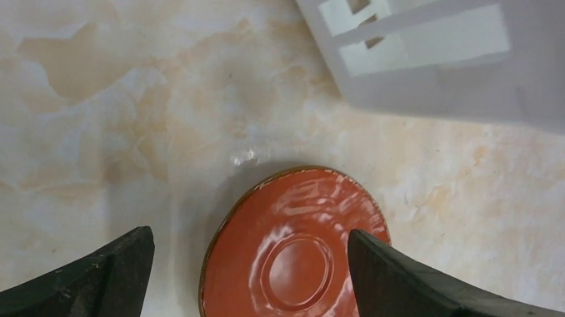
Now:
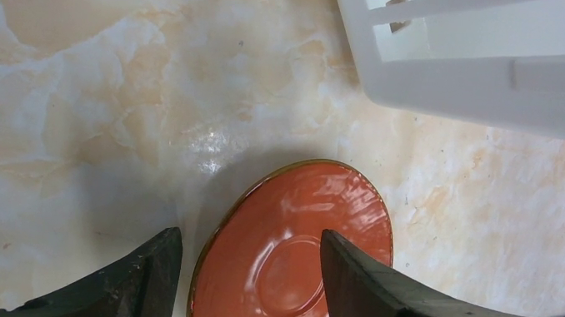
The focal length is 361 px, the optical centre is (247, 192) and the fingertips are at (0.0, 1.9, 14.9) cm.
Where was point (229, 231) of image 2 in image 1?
[229, 233]
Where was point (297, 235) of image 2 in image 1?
[294, 234]
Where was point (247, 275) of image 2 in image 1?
[250, 272]
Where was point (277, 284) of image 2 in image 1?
[281, 279]
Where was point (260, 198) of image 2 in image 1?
[255, 203]
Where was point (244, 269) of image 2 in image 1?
[247, 266]
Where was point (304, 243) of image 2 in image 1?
[303, 241]
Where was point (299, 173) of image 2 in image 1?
[289, 179]
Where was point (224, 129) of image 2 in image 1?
[222, 147]
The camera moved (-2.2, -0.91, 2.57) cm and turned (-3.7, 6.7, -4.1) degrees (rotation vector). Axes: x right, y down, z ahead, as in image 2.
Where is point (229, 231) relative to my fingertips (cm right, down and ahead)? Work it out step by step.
Same point in image 1: (229, 233)
Lens distortion: small
With the camera's turn undone = (229, 233) rotated by (3.7, -6.7, 4.1) degrees = (184, 207)
Disparity in x = 184 - 229 = -45 px
Pixels from centre = 184 - 247 = -63 px
Depth = (focal length * move right - pixels from centre * move ahead) / disparity = (361 * (-2.2) - (-63) * 2.57) / (-45) = (-794.2 - (-161.91)) / (-45) = -632.29 / (-45) = 14.1 cm
Right of the camera = (x - centre x) * depth / focal length = (229 - 247) * 14.1 / 361 = -0.7 cm
Down from the camera = (y - centre y) * depth / focal length = (231 - 192) * 14.1 / 361 = 1.5 cm
From the fingertips = (right, down, depth) - fingertips = (-0.7, 1.5, 14.1) - (0.0, 1.9, 14.9) = (-0.7, -0.4, -0.8) cm
Between the fingers? yes
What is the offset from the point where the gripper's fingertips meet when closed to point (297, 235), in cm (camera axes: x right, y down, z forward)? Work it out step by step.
Same point in image 1: (294, 234)
Lens distortion: small
With the camera's turn undone = (294, 234) rotated by (3.7, -6.7, 4.1) degrees = (249, 212)
Disparity in x = 249 - 297 = -48 px
Pixels from centre = 249 - 247 = 2 px
Depth = (focal length * move right - pixels from centre * move ahead) / disparity = (361 * (-2.2) - 2 * 2.57) / (-48) = (-794.2 - 5.14) / (-48) = -799.34 / (-48) = 16.7 cm
Right of the camera = (x - centre x) * depth / focal length = (297 - 247) * 16.7 / 361 = 2.3 cm
Down from the camera = (y - centre y) * depth / focal length = (235 - 192) * 16.7 / 361 = 2.0 cm
From the fingertips = (right, down, depth) - fingertips = (2.3, 2.0, 16.7) - (0.0, 1.9, 14.9) = (2.3, 0.1, 1.8) cm
Between the fingers? maybe
